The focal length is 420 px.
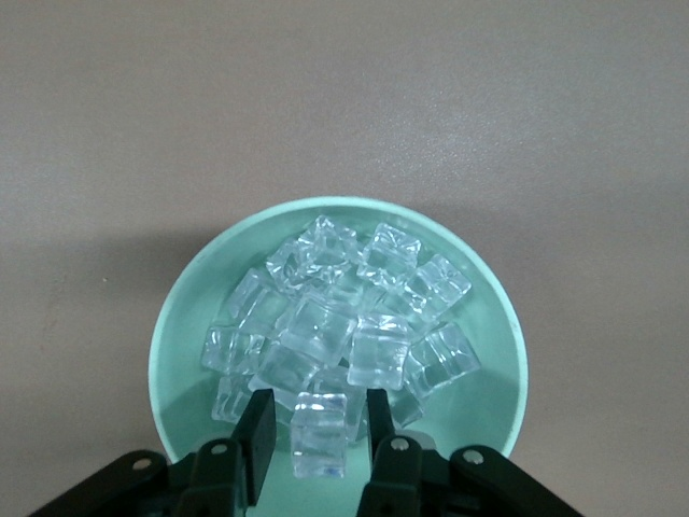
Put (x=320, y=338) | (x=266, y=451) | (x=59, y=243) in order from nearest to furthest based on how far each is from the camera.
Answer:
(x=266, y=451)
(x=320, y=338)
(x=59, y=243)

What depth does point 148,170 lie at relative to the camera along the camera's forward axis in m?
0.193

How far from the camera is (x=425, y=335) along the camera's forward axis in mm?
171

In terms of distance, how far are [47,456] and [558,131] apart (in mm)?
296

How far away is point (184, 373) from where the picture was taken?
162 mm

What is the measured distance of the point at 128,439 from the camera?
0.690ft

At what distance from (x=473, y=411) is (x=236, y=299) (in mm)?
105

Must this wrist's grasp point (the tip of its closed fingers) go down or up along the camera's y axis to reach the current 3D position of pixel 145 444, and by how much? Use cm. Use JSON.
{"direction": "down", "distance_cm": 3.4}

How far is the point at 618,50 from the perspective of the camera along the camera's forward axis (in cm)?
18.2

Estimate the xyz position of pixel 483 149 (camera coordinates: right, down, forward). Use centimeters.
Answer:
(6.2, -5.0, 18.8)

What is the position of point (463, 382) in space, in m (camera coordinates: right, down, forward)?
(0.047, 0.050, 0.169)

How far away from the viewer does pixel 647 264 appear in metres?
0.193

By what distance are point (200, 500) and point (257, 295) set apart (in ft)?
0.303

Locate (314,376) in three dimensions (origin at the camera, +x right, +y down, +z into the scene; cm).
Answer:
(-1.3, 4.7, 17.0)

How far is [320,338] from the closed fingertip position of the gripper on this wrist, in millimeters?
28

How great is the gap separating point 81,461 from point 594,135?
0.974ft

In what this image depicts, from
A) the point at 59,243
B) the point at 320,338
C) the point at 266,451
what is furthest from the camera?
the point at 59,243

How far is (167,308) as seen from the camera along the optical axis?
0.476ft

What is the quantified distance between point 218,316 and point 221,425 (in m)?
0.046

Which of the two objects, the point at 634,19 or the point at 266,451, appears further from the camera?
the point at 634,19

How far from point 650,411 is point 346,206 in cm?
18.5

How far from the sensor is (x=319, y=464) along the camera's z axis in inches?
6.03

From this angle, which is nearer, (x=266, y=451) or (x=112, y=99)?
(x=266, y=451)

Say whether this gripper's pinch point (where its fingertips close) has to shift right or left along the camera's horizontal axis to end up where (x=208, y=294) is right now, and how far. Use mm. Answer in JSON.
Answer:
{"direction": "left", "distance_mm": 43}

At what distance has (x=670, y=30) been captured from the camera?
18.0 centimetres

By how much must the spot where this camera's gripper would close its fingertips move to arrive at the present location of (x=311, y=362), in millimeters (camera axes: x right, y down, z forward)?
(-4, -18, 6)

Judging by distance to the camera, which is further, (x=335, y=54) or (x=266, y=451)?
(x=335, y=54)
